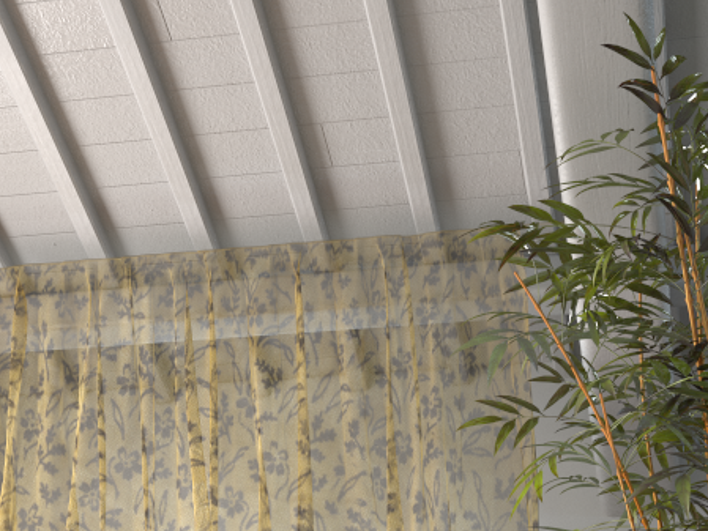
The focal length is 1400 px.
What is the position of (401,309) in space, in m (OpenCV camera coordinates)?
(0.42, 0.39, 12.21)

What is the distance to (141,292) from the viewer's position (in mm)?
13524

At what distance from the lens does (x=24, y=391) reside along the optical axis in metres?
14.4

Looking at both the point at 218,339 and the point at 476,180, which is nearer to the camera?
the point at 476,180

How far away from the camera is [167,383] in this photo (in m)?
13.8

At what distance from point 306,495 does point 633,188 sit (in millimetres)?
15326

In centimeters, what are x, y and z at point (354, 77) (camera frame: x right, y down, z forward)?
(0, -64, 477)

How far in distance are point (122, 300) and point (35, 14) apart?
8895mm

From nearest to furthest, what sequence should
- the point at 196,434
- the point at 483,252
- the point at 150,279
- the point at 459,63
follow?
the point at 459,63, the point at 483,252, the point at 150,279, the point at 196,434

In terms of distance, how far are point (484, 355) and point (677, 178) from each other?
9065mm

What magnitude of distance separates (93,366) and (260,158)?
354 inches

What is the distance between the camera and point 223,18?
15.2ft

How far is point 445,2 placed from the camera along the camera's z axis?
451cm

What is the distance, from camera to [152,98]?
4.83 m

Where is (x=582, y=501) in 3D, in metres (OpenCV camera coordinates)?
(0.90, 0.94, 5.49)

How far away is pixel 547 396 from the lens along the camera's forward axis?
18.6ft

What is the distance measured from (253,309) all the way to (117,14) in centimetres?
773

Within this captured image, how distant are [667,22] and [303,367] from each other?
14.7 m

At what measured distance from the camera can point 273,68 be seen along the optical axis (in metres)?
4.69

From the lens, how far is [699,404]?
11.2 ft

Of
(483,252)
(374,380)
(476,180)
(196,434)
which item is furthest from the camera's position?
(196,434)

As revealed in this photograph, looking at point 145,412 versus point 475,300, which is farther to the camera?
point 145,412
